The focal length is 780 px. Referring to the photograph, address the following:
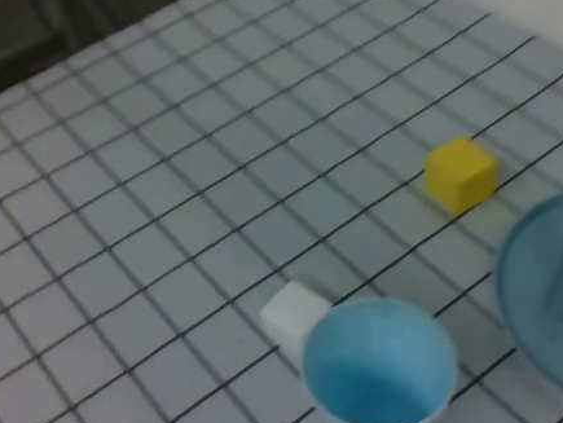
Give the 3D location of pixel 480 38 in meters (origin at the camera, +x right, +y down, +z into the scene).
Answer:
(0.172, -0.150, 0.677)

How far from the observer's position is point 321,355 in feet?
1.352

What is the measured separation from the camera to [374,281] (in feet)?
1.710

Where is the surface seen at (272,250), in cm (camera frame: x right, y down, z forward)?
(-0.6, 2.7, 54.7)

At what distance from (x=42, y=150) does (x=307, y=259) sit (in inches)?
9.63

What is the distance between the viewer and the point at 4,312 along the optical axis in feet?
1.760

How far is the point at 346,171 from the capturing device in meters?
0.590

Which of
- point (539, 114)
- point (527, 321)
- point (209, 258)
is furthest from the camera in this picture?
point (539, 114)

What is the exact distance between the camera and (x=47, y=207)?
1.955 ft

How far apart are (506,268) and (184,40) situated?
36.4 cm

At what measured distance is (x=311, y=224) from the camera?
1.836ft

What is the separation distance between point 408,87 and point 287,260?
0.198 meters

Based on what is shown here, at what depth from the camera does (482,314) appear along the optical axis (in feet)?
1.622

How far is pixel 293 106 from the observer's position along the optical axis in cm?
64.3

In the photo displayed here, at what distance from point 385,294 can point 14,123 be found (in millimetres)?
348

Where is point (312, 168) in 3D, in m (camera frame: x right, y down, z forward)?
(0.024, -0.033, 0.595)

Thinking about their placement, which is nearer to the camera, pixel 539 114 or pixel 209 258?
pixel 209 258

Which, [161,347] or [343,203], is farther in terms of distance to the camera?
[343,203]

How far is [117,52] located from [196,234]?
0.758 ft

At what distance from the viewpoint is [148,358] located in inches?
19.74

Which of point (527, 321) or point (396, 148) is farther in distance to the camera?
point (396, 148)

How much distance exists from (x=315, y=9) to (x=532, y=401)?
1.377ft

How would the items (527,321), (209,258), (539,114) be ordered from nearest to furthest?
(527,321) → (209,258) → (539,114)
